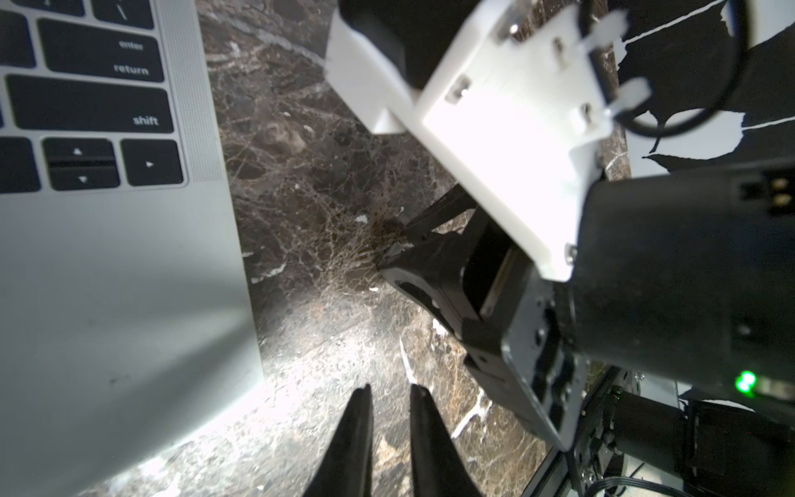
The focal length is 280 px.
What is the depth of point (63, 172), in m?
0.094
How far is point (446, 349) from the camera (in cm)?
20.4
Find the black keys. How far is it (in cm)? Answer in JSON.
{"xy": [90, 103], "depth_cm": 9.8}
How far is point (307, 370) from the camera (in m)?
0.147
